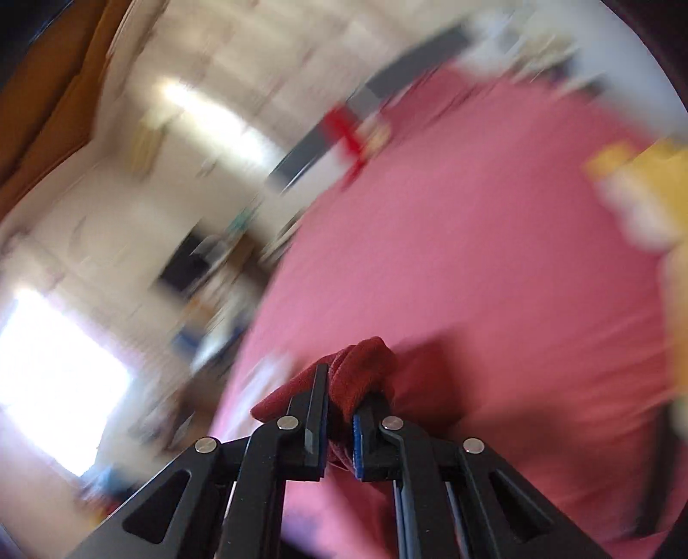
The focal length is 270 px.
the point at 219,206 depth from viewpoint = 2.4 m
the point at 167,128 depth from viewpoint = 1.7 m
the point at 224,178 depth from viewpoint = 2.2 m
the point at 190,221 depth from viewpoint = 2.4 m
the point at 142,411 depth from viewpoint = 1.6 m
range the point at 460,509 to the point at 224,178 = 2.7 m
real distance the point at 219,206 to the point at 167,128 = 1.0 m
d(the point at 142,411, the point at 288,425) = 2.3 m
